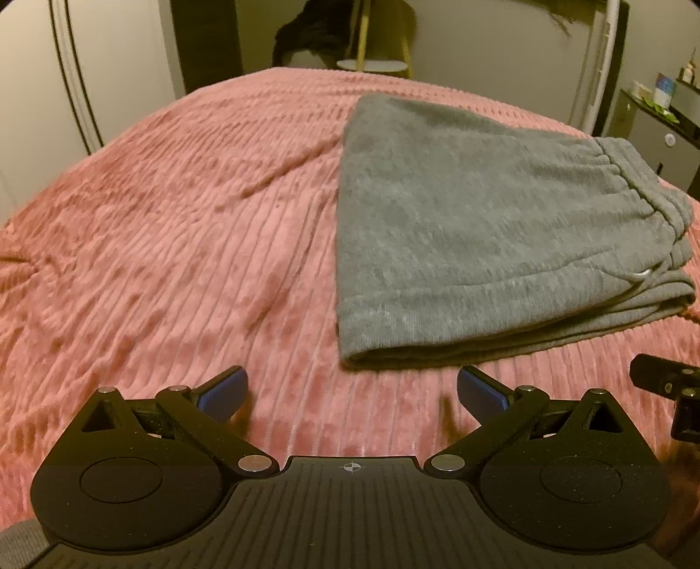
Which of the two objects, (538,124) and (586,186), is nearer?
(586,186)

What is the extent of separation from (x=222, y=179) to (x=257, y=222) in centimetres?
10.7

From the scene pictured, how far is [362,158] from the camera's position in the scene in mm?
246

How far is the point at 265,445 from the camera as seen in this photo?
0.156 m

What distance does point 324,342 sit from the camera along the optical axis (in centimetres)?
19.6

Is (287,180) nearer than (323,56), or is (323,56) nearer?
(287,180)

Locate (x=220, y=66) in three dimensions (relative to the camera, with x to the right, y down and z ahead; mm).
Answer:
(-1149, -1952, 2178)

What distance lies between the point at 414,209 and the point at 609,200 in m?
0.183

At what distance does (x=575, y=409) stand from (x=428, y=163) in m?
0.226

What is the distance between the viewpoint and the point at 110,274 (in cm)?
23.4

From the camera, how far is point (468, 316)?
16.8 cm

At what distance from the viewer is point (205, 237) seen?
256 millimetres

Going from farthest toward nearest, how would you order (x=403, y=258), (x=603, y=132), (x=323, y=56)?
(x=323, y=56) → (x=603, y=132) → (x=403, y=258)

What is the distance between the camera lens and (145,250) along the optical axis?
0.253 meters

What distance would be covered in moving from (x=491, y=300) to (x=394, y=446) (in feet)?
0.306

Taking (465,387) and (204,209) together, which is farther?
(204,209)

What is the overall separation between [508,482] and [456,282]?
0.135 metres

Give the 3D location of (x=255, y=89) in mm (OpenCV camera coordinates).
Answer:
(-185, -383, 517)

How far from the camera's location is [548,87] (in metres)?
1.339

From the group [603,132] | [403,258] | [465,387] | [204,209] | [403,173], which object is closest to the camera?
[465,387]

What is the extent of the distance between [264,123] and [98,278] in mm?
306

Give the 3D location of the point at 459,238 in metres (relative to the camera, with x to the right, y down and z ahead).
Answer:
(0.067, -0.034, 0.200)

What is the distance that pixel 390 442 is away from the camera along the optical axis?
157 millimetres
